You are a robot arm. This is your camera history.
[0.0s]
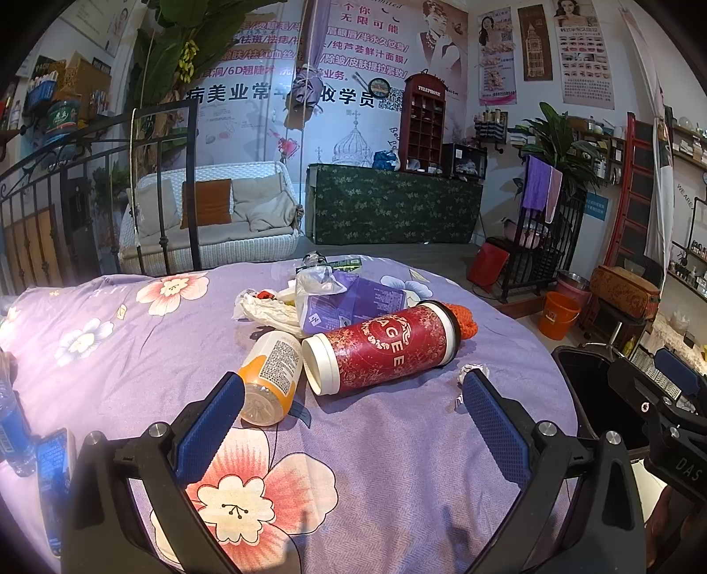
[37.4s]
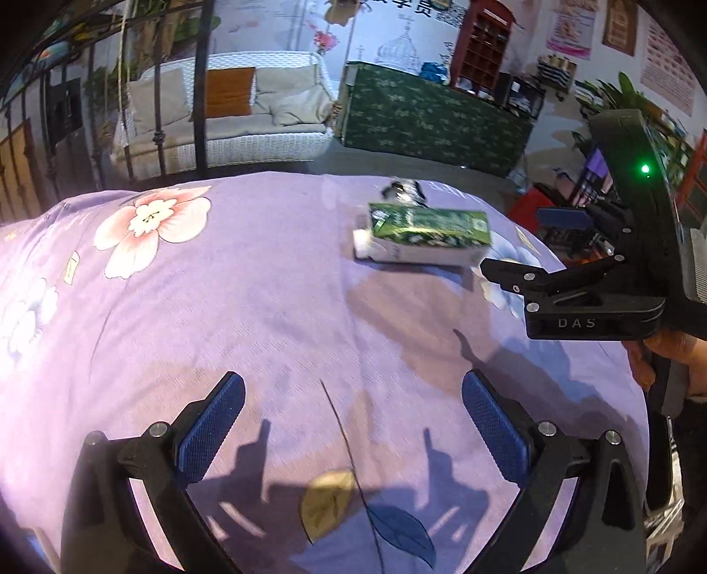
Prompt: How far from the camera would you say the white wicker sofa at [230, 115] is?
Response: 46.1 inches

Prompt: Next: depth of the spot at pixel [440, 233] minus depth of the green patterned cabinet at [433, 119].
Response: -62.7 inches

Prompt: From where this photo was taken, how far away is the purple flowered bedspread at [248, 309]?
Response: 8.2 inches

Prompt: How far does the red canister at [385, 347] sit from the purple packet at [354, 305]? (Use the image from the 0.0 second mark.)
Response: 3.9 inches

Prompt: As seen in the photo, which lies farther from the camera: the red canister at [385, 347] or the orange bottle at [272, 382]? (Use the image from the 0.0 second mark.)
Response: the red canister

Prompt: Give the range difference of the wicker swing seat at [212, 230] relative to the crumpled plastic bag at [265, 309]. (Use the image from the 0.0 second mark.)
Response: 45.6 inches

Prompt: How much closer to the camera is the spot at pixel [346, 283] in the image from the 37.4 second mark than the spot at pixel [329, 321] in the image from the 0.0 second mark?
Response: 2.6 inches

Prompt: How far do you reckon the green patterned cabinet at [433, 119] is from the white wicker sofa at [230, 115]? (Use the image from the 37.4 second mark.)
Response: 62.5 inches

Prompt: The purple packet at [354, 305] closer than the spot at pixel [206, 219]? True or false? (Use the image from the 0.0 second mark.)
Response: true

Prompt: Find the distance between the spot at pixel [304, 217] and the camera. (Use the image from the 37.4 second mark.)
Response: 11.4 inches

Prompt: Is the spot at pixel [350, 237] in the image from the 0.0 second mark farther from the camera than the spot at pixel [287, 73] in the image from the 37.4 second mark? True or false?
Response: true

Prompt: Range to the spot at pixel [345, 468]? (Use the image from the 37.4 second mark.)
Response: 5.8 inches

